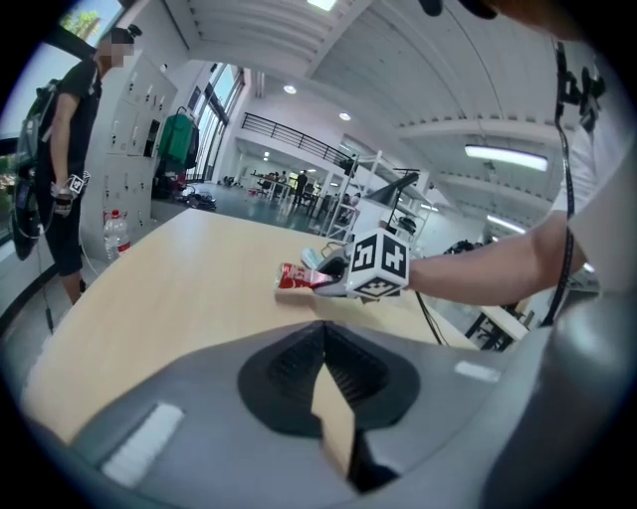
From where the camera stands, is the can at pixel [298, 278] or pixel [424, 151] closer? can at pixel [298, 278]
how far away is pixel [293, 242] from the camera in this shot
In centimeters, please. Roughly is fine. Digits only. 69
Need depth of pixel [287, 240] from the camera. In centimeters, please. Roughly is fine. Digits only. 69
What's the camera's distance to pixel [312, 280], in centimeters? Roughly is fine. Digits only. 32
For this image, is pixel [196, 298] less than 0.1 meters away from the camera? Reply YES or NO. NO
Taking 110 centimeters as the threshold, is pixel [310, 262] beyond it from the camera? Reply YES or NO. NO
